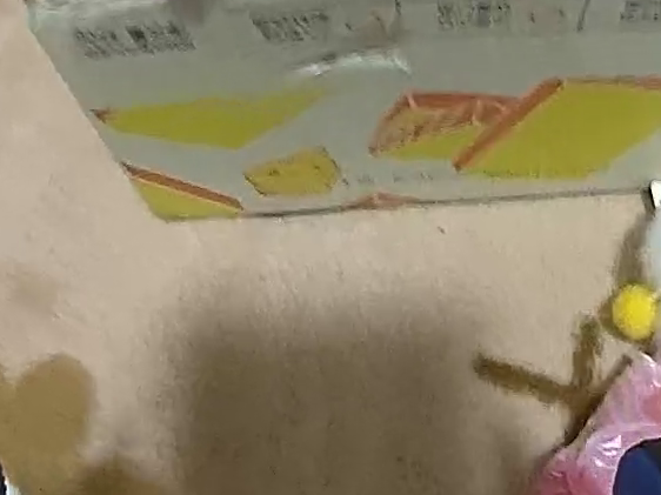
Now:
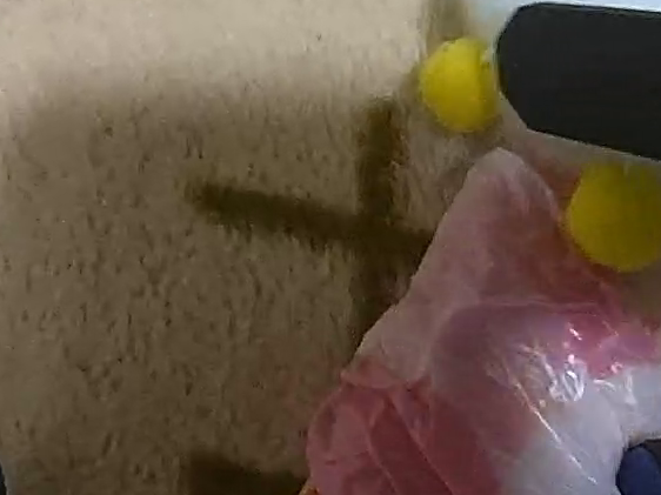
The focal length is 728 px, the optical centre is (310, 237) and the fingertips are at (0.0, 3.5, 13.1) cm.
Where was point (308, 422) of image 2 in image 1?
out of view
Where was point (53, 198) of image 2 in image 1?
[384, 352]
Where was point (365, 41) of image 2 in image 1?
[579, 277]
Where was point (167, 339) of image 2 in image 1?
[452, 447]
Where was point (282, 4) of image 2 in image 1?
[532, 248]
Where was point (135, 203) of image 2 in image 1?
[439, 363]
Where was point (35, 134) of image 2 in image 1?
[372, 310]
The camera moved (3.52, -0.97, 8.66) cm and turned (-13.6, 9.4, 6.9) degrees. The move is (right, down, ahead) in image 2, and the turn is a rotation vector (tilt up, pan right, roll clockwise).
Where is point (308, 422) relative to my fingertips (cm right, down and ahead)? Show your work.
In image 1: out of view, so can't triangulate
Depth by eye ≈ 11.9 cm
Right of the camera = (x - centre x) · depth / focal length = (308 - 310) · 11.9 / 728 = 0.0 cm
Down from the camera = (y - centre y) · depth / focal length = (422 - 237) · 11.9 / 728 = 3.0 cm
From the fingertips = (right, down, depth) - fingertips = (0.0, 3.0, 11.9) - (0.0, 3.5, 13.1) = (0.0, -0.5, -1.2) cm
Is that point where the fingertips would close? yes
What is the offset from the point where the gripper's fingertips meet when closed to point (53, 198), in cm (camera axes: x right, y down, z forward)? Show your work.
In image 1: (384, 352)
Lens distortion: small
With the camera's turn undone = (384, 352) rotated by (13.6, -9.4, -6.9) degrees = (267, 176)
Disparity in x = 267 - 53 = 214 px
Pixels from centre = 267 - 310 = -43 px
Depth = (focal length · move right - pixels from centre · move ahead) / disparity = (728 · 3.52 - (-43) · 8.66) / 214 = (2562.56 - (-372.38)) / 214 = 2934.94 / 214 = 13.7 cm
Right of the camera ≈ -5.1 cm
Down from the camera ≈ -0.8 cm
From the fingertips = (right, down, depth) - fingertips = (-5.1, -0.8, 13.7) - (0.0, 3.5, 13.1) = (-5.1, -4.3, 0.6) cm
Is that point where the fingertips would close? no
